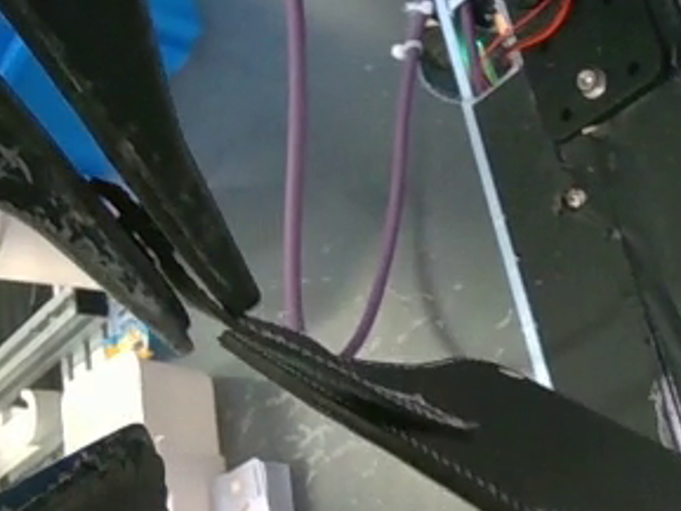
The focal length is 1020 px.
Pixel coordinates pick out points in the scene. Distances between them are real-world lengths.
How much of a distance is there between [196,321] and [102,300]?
5.69 inches

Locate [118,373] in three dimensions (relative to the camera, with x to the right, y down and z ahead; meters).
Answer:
(-0.138, 0.075, 0.663)

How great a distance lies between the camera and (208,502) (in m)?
0.646

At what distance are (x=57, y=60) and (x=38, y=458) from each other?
80.4 cm

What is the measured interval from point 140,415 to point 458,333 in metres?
0.223

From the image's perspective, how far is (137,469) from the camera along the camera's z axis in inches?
5.42

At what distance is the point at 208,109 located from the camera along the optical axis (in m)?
0.740

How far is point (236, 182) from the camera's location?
69.9cm

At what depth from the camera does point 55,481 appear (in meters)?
0.119

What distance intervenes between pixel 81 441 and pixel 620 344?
381 mm

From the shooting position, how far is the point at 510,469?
17.0 cm

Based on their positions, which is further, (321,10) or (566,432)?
(321,10)

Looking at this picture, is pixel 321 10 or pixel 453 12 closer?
pixel 453 12

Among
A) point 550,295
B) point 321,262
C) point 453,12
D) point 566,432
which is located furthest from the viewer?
point 321,262

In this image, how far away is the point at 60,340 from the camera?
83.3 cm

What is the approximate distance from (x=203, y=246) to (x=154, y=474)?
34mm

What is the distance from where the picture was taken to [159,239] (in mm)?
156

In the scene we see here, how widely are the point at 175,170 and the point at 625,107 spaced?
1.185ft

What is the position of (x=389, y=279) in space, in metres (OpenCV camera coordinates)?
(0.029, 0.014, 0.571)

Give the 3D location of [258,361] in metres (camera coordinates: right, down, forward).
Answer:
(-0.014, 0.018, 0.176)

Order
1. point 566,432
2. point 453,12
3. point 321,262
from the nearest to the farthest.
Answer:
1. point 566,432
2. point 453,12
3. point 321,262

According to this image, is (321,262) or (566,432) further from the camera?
(321,262)

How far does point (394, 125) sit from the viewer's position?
1.930 feet
